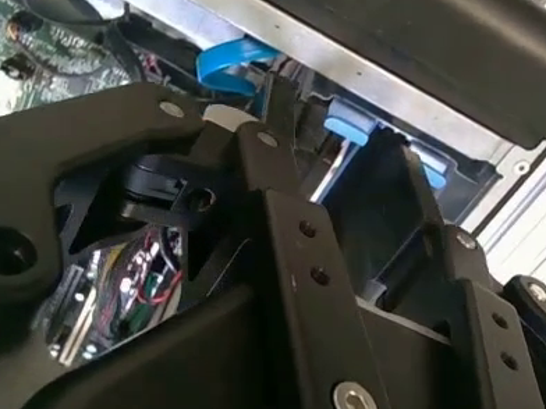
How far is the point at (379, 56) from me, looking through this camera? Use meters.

0.157 meters from the camera.

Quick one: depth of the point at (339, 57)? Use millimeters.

About 159 millimeters from the camera.

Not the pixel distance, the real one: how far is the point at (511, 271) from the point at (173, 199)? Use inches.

roughly 13.7 inches

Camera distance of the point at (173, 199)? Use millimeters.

That's 113 millimeters.

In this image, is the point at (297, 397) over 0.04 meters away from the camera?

yes

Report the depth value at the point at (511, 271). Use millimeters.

Close to 397 millimeters.

